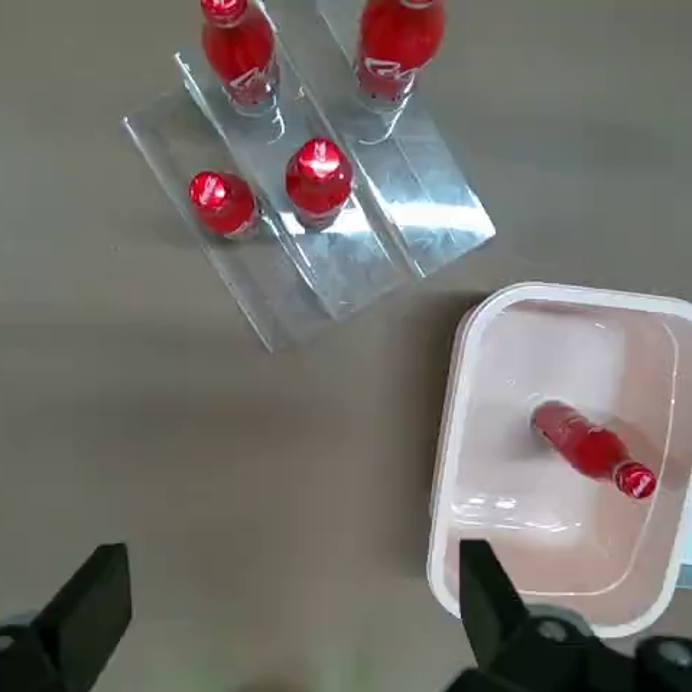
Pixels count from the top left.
Homework: given the wrist camera view, must the robot's hand move up or down to point directly at the Coca-Cola bottle at (400, 29)?
A) up B) down

A) up

How far forward until the jaws are level with the Coca-Cola bottle at (400, 29)?
A) 28.4 cm B) 18.9 cm C) 12.6 cm D) 42.7 cm

B) 18.9 cm

Left or right of the claw is the Coca-Cola bottle at (400, 29)?
A) right B) left

A) right

